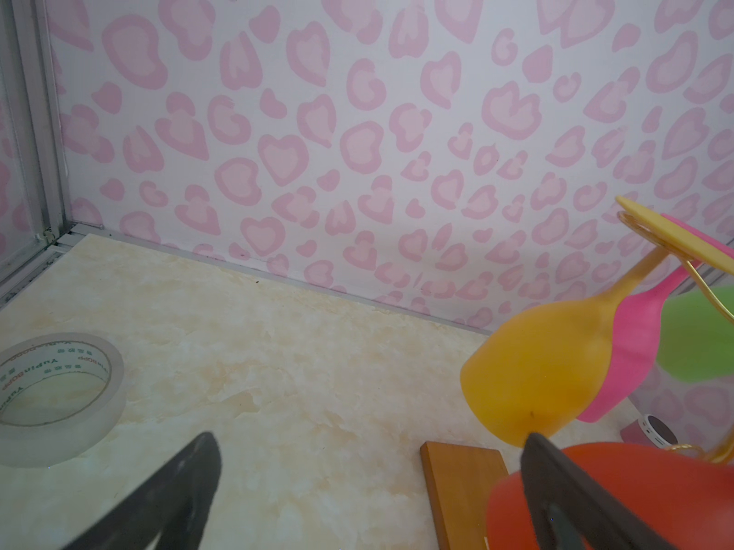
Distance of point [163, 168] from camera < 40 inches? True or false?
True

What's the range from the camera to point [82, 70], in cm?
38.1 centimeters

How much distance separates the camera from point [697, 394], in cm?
66.1 centimeters

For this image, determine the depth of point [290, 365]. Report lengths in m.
0.424 meters

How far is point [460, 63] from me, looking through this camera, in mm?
425 millimeters

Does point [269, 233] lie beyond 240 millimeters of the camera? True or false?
True

